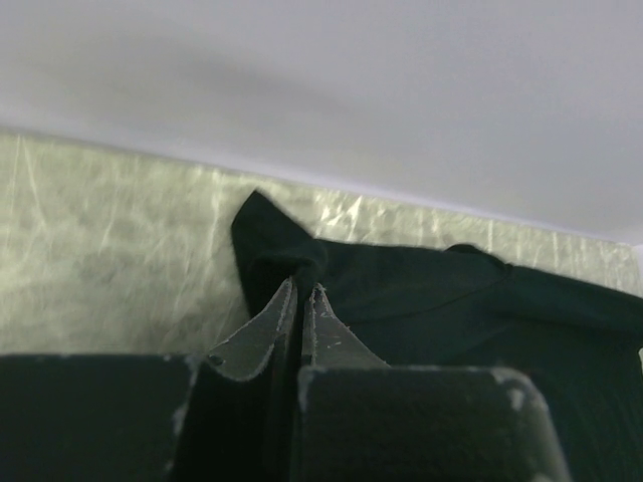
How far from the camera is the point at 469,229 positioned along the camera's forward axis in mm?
362

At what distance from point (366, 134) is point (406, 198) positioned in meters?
0.112

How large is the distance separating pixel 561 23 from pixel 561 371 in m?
0.401

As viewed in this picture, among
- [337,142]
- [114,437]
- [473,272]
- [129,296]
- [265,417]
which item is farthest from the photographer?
[473,272]

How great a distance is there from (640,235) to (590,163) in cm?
43.5

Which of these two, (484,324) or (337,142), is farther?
(484,324)

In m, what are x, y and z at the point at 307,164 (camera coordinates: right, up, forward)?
(-0.007, 0.049, 0.243)

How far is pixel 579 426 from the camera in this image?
1.394 feet

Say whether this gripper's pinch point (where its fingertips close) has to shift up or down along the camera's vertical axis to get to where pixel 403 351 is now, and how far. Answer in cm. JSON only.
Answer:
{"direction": "down", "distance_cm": 6.0}

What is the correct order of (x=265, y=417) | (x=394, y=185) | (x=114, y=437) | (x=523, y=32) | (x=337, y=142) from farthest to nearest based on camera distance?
(x=394, y=185) > (x=337, y=142) > (x=523, y=32) > (x=265, y=417) > (x=114, y=437)

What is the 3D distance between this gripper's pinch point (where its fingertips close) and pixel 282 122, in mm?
91

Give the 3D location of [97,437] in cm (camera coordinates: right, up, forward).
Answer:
(-1.7, -1.5, 3.0)

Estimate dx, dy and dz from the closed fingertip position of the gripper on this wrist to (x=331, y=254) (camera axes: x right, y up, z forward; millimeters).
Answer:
(13, 11, 101)

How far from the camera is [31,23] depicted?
0.123 meters

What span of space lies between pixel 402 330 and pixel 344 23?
0.699 ft

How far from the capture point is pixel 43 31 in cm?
12.7

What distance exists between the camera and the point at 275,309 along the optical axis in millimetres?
111

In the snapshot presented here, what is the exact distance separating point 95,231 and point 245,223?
74mm

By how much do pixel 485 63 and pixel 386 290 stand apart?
159 millimetres

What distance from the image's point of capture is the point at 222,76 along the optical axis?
157mm

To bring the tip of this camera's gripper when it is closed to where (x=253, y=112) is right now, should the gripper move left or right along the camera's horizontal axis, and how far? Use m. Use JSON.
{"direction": "left", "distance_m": 0.025}

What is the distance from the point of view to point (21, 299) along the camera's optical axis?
0.151 meters

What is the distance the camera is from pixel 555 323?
1.422 ft

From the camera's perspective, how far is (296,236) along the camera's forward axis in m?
0.237

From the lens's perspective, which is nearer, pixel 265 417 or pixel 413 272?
pixel 265 417

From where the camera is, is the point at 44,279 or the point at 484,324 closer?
the point at 44,279

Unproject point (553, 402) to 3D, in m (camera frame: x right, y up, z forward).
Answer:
(0.244, -0.166, 0.407)
